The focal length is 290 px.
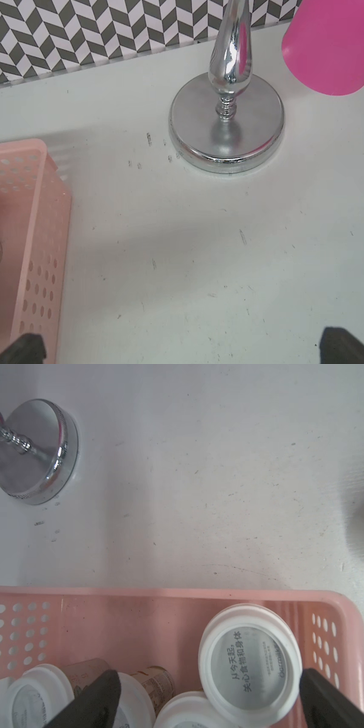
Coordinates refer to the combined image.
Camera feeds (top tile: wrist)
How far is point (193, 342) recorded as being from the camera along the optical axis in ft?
0.880

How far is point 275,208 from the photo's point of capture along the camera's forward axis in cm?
32.9

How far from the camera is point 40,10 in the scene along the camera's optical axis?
1.266 ft

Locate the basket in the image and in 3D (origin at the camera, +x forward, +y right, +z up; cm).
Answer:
(32,251), at (23.6, -12.8, -5.6)

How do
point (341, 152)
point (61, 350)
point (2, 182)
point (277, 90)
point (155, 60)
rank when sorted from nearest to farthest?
1. point (61, 350)
2. point (2, 182)
3. point (341, 152)
4. point (277, 90)
5. point (155, 60)

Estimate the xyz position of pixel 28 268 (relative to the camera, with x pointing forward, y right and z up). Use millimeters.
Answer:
(226, -126, -67)

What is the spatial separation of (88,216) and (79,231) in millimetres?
20

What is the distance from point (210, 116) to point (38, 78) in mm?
305

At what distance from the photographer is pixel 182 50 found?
45.0 centimetres

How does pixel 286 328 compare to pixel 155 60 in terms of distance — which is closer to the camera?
pixel 286 328

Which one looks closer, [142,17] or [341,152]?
[341,152]

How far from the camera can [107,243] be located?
31.3 centimetres

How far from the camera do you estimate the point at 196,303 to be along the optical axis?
0.933ft

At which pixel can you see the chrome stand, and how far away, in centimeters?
(226, 132), 35.1 centimeters

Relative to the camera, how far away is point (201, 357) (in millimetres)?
263

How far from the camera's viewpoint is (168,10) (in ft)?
1.402

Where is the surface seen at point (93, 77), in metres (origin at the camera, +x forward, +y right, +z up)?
(0.434, -0.138, 0.152)

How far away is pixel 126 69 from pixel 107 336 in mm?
346

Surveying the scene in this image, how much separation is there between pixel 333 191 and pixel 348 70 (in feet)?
0.480
